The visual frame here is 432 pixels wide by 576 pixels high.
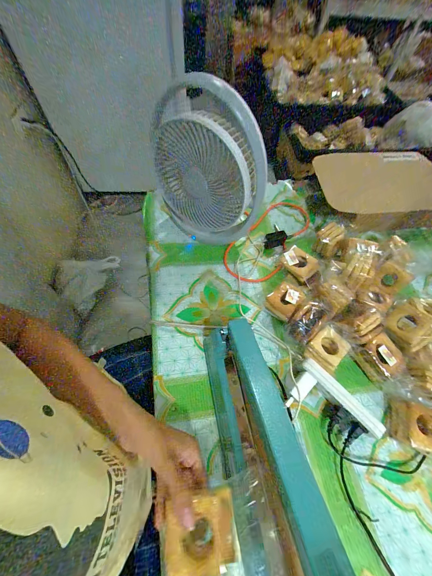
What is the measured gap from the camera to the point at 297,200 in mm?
657

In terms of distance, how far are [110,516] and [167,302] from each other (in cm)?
31.2

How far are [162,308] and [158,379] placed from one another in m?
0.131

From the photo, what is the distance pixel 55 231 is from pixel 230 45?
38.4cm

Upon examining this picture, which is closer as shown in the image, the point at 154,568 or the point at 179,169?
the point at 154,568

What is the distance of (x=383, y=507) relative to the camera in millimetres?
349

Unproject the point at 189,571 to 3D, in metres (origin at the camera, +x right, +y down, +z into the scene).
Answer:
(-0.025, 0.263, 0.221)

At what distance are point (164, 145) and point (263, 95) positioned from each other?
0.270 metres

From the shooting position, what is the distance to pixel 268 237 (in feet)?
1.879

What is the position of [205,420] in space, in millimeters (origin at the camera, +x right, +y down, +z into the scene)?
(-18, 215, 384)

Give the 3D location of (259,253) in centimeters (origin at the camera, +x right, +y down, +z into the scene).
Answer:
(10.3, -8.3, 56.6)

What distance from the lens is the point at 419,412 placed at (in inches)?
15.09

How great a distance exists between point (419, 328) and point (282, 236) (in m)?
0.320

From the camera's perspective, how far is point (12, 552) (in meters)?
0.143

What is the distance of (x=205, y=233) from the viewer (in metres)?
0.543

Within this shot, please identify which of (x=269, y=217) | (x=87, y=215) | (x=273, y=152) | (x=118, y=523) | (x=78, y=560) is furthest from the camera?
(x=273, y=152)

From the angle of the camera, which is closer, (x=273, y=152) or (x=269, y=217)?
(x=269, y=217)

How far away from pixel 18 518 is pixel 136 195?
56.5 centimetres

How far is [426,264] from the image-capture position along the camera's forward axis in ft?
1.864

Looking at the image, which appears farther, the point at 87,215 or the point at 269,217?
the point at 269,217

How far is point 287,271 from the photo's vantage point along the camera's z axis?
20.69 inches

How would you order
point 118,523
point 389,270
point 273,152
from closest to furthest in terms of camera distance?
point 118,523, point 389,270, point 273,152

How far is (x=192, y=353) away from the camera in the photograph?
1.428 feet
